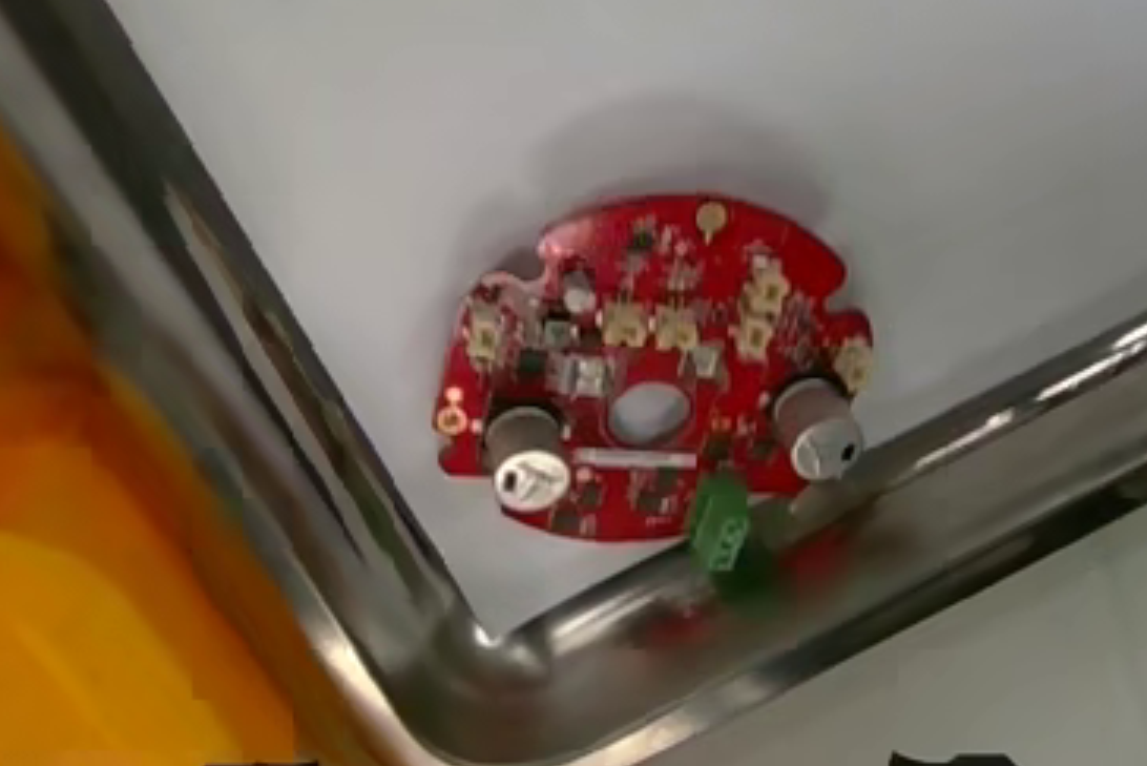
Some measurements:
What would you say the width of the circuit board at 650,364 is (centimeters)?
In reality, the circuit board at 650,364 is 9.0 cm wide.
